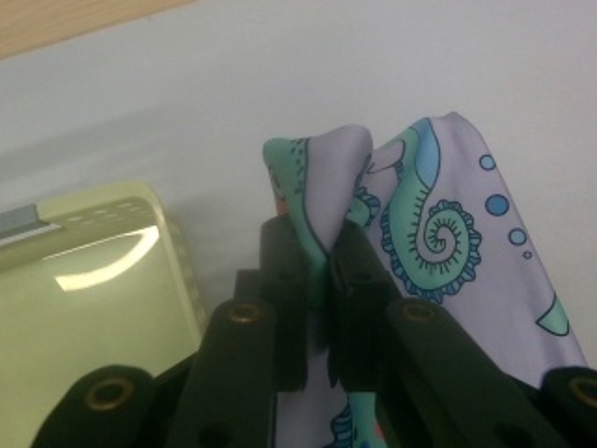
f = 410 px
[request] Please determine how far apart the spot at (594, 228) and the spot at (221, 195) are. In inches, please. Tell me briefly.
[reply] approx 11.2 in
[request] is the spot at (319, 71) closer than 20 in to the camera
(Y/N)
[reply] Y
[request] please estimate depth for the spot at (222, 49)
In inches, please. Answer in a sentence.
[reply] The camera is 11.9 in from the spot at (222, 49).
[request] Along the viewing direction, how far away is the spot at (275, 243)? In inches, please. Tell me briefly.
[reply] About 3.9 in.
[request] Any idea how far the spot at (319, 71) is from the spot at (27, 180)? In inches, please. Tell me briefly.
[reply] Straight line: 9.2 in.
[request] How far off is the spot at (250, 112) from the spot at (222, 49)? In inches, please. Tell me briefly.
[reply] Close to 2.1 in.
[request] Work out how far the spot at (27, 180) is from the camera's viewpoint. In inches, please. Answer in a sentence.
[reply] The spot at (27, 180) sits about 11.3 in away.
[request] distance camera the spot at (594, 228)
In inches, please. Tell me briefly.
[reply] Approximately 12.7 in.
